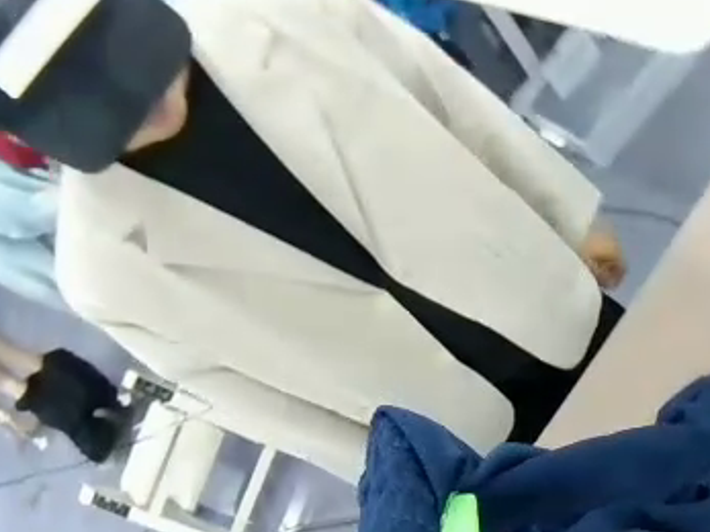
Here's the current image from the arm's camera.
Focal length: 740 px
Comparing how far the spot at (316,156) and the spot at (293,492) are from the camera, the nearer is the spot at (316,156).
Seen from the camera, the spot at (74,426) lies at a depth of 2.96 m.
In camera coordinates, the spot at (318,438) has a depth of 0.83 m.
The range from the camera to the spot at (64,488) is 3.35 m.
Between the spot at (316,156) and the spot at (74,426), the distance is 2.64 m.
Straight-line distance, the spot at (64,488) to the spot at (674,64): 3.20 m.
